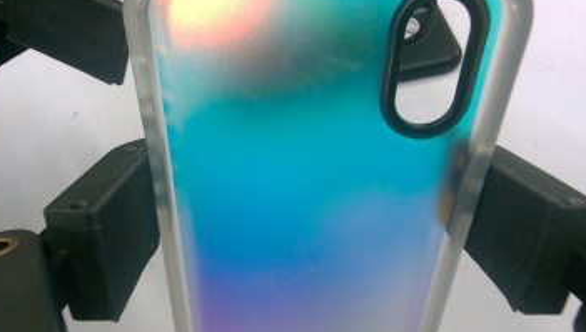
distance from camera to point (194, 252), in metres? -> About 0.087 m from the camera.
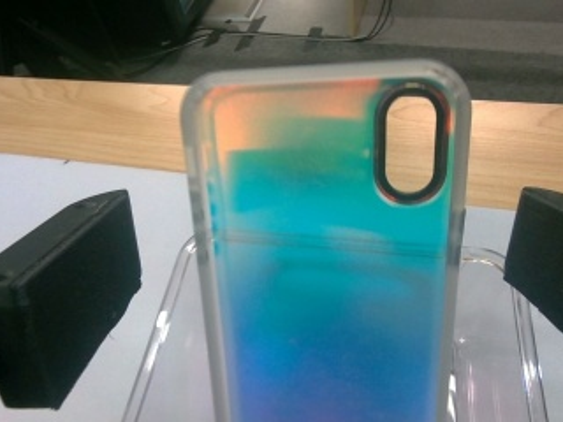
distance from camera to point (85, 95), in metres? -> About 0.339 m from the camera.
